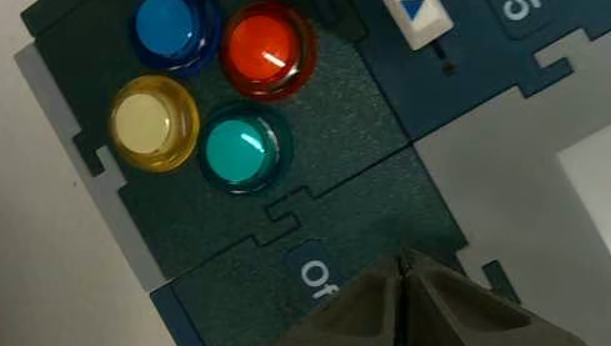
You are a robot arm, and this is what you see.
**Question:** Distance from camera to point column 594, row 186 minus distance to point column 467, row 315: what is it (millimetres)? No need to be exact. Number only.
**Answer:** 64

**Question:** Out of point column 76, row 220 and point column 580, row 197, which one is the farther away?
**Answer:** point column 76, row 220

**Question:** Give me the depth of point column 75, row 161. Answer in millimetres. No need to be exact. Number only.
**Answer:** 201

**Question:** Tell me how far into the scene point column 281, row 128 sits, measured from the camera. Answer in millimetres. No need to be exact. Number only.
**Answer:** 177

